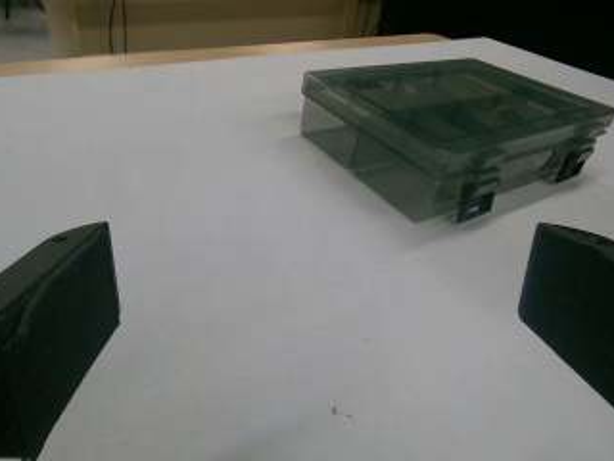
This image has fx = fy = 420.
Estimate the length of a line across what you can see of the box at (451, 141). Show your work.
Physical span ≈ 20.2 cm
Endpoints: (311, 141), (595, 141)
Apparent span = 595 − 311 = 284 px
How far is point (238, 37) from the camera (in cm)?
164.2
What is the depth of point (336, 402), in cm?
15.2
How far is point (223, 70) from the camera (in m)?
0.414
